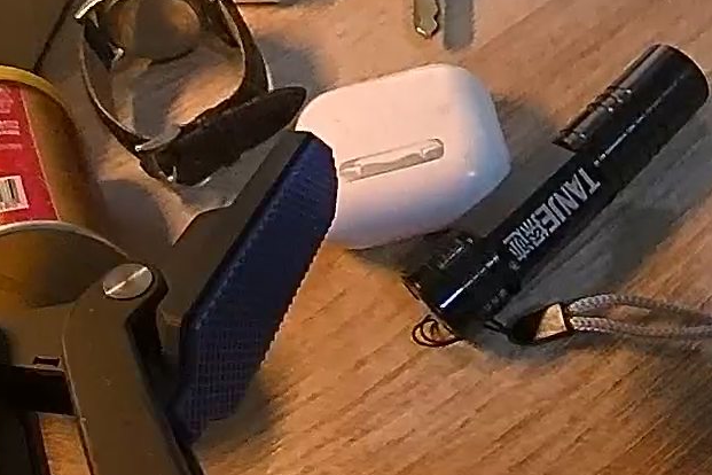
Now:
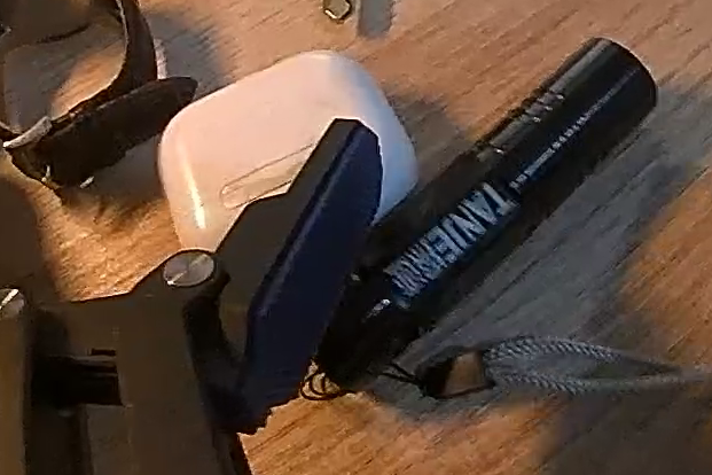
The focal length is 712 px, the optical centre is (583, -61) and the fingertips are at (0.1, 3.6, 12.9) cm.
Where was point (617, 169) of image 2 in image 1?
[671, 148]
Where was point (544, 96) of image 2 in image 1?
[615, 92]
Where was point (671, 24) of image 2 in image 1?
[711, 29]
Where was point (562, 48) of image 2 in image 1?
[621, 52]
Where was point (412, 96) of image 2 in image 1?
[496, 97]
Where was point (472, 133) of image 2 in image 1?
[553, 124]
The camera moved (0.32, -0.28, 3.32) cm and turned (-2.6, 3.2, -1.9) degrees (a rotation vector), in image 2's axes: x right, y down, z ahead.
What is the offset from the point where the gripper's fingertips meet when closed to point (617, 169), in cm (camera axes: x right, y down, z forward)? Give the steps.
Match in image 1: (671, 148)
Lens distortion: small
Corrected for the turn = (671, 148) rotated by (2.6, -3.2, 1.9) degrees = (624, 114)
Shift in y = 114 − 169 = -55 px
Pixels from centre = 114 − (-61) = 175 px
Depth = (focal length × move down − pixels from centre × move ahead) ÷ shift = (712 × (-0.28) − 175 × 3.32) ÷ (-55) = (-199.36 − 581) ÷ (-55) = -780.36 ÷ (-55) = 14.2 cm
Right of the camera ≈ 0.7 cm
Down from the camera ≈ 4.8 cm
Offset = (right, down, depth) − fingertips = (0.7, 4.8, 14.2) − (0.1, 3.6, 12.9) = (0.6, 1.2, 1.3) cm
Between the fingers? maybe
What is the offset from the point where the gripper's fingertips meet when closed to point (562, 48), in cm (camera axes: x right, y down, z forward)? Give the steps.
Match in image 1: (621, 52)
Lens distortion: small
Corrected for the turn = (621, 52) rotated by (2.6, -3.2, 1.9) degrees = (578, 19)
Shift in y = 19 − 48 = -29 px
Pixels from centre = 19 − (-61) = 80 px
Depth = (focal length × move down − pixels from centre × move ahead) ÷ shift = (712 × (-0.28) − 80 × 3.32) ÷ (-29) = (-199.36 − 265.6) ÷ (-29) = -464.96 ÷ (-29) = 16.0 cm
Right of the camera = (x − centre x) × depth ÷ focal length = (562 − 583) × 16.0 ÷ 712 = -0.5 cm
Down from the camera = (y − centre y) × depth ÷ focal length = (48 − (-61)) × 16.0 ÷ 712 = 2.4 cm
Offset = (right, down, depth) − fingertips = (-0.5, 2.4, 16.0) − (0.1, 3.6, 12.9) = (-0.6, -1.2, 3.1) cm
Between the fingers? no
